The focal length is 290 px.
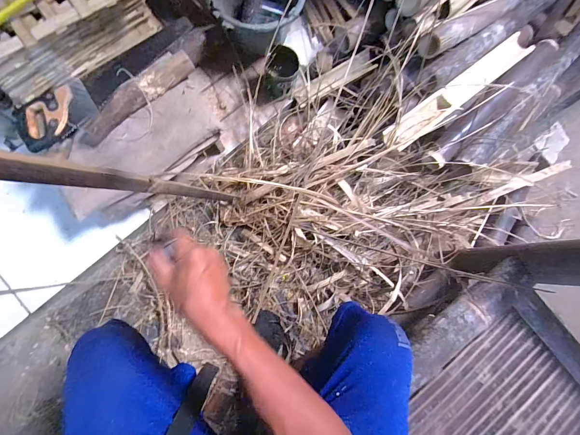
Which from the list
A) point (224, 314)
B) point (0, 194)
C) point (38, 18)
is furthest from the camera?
point (0, 194)

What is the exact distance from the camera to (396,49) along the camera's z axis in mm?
735

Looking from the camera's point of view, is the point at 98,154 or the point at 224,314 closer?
the point at 224,314

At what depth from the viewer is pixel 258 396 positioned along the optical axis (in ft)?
1.051

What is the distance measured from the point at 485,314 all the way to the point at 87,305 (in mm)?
979

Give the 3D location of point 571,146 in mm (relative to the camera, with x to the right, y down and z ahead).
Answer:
(994, -252, 1015)

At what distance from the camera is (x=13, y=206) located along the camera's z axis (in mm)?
790

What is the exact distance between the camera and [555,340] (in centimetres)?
56.0

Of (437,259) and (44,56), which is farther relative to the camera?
(437,259)

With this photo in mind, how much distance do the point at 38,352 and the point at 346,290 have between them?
2.803 ft

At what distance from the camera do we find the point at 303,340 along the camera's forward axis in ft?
2.715

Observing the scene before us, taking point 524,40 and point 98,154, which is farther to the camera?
point 524,40

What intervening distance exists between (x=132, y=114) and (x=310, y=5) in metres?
0.619

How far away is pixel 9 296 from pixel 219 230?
1.865ft

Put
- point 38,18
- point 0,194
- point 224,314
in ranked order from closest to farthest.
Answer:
point 224,314 < point 38,18 < point 0,194

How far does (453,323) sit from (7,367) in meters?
1.095

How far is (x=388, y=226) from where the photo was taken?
0.805 m

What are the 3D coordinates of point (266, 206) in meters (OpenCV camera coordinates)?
(-0.066, -0.031, 0.792)

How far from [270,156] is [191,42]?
1.248 feet

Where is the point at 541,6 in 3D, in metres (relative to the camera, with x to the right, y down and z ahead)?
(0.691, -0.579, 0.789)

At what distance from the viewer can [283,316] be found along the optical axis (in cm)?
82.9

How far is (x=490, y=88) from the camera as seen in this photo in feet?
2.361

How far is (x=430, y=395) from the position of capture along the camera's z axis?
518 millimetres
